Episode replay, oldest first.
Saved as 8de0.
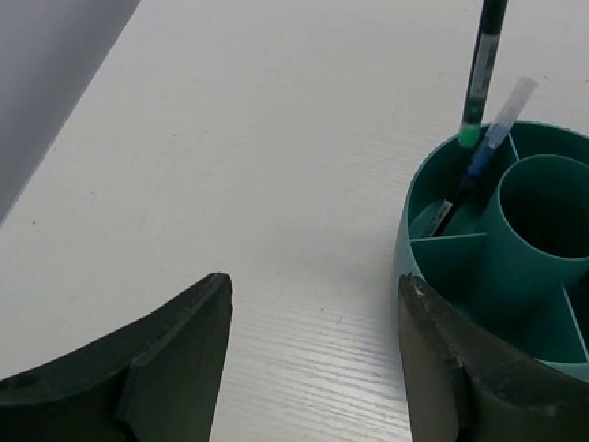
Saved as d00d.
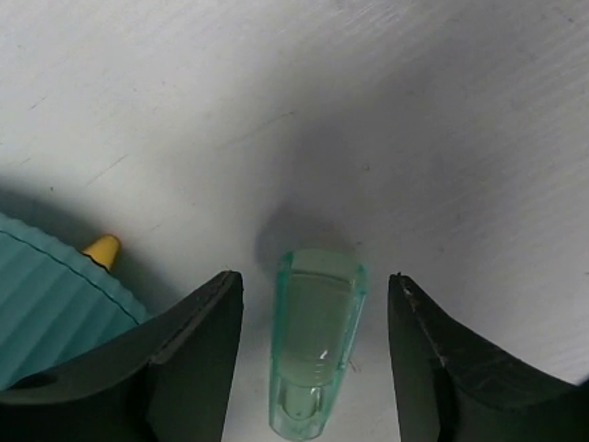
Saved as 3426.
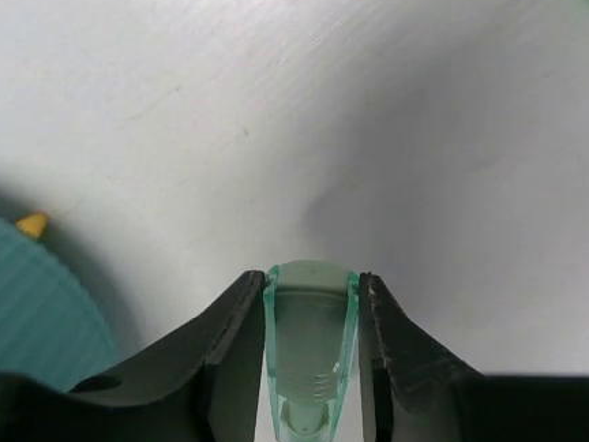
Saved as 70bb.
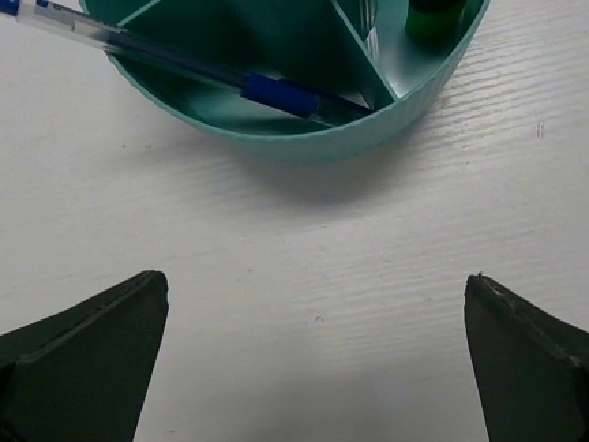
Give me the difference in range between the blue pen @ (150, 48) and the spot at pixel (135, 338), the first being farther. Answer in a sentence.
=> Depth difference is 5.3 cm.
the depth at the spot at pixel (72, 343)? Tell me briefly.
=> Looks like 10.1 cm.
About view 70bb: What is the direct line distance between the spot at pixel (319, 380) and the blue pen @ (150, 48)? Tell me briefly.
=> Estimated: 17.2 cm.
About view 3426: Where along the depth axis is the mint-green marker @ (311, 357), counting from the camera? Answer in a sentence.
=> That's 14.7 cm.
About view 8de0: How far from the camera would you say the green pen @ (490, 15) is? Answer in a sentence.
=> It's about 21.3 cm away.
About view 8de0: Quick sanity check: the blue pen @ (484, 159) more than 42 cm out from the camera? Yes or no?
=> no
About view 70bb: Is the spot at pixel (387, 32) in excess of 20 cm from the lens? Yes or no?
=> yes
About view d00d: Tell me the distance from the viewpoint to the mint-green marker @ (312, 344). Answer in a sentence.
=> It's about 17.2 cm away.
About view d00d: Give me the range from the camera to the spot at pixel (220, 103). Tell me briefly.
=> About 14.5 cm from the camera.
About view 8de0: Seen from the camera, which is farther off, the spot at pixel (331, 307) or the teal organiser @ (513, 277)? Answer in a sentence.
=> My answer is the spot at pixel (331, 307).
